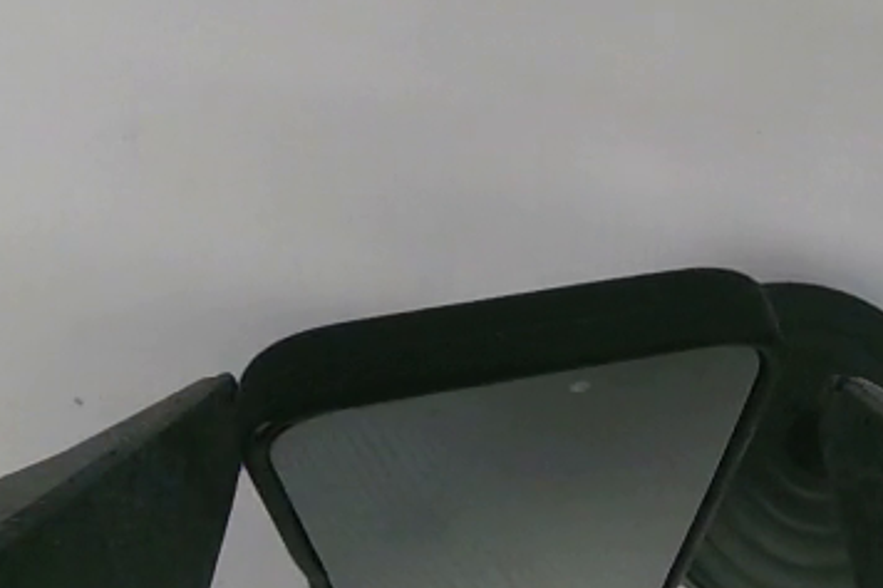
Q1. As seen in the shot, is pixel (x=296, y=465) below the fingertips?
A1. Yes.

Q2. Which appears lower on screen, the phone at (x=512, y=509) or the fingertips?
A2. The phone at (x=512, y=509).

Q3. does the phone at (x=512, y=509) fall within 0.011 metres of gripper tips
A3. No.

